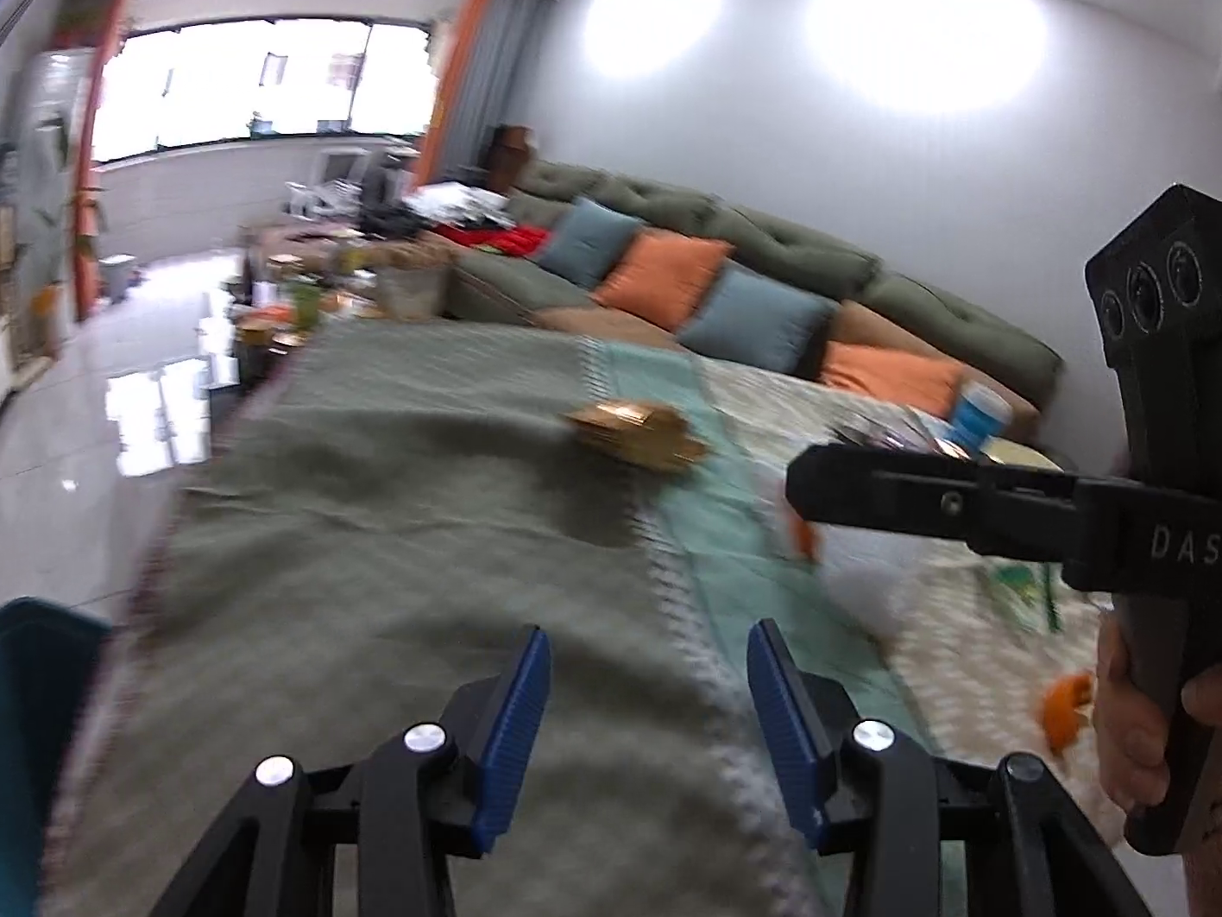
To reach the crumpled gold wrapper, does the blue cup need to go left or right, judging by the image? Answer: left
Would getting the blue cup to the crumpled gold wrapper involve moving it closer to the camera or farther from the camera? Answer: closer
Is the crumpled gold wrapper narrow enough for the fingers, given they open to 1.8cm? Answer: No
